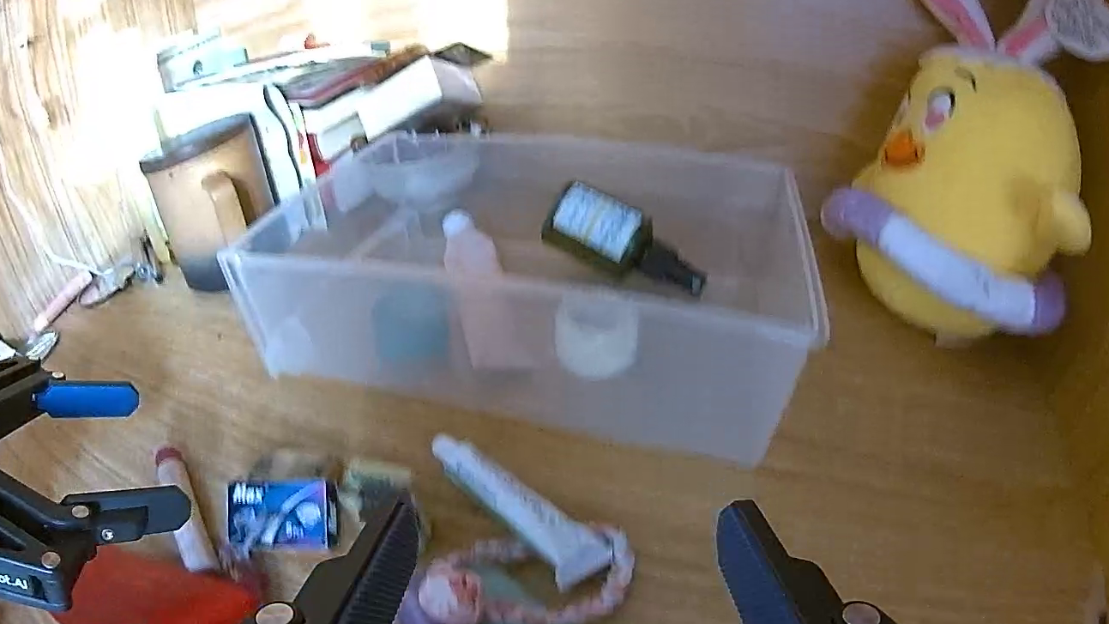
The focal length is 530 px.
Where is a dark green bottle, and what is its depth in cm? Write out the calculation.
Location: (590, 224)
Opposite edges: (554, 207), (705, 282)
Size in the image = √((705 - 554)² + (282 - 207)²) = 169 px
Actual size ≈ 9.5 cm
Distance = focal length × actual size / size in the image = 530 × 9.5 / 169 = 29.8 cm
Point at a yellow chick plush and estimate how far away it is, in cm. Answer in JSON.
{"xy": [957, 220], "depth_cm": 19.7}
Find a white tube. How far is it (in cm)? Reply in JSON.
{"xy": [562, 542], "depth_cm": 17.1}
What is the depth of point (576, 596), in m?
0.171
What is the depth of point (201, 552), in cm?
16.7
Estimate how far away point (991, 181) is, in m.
0.179
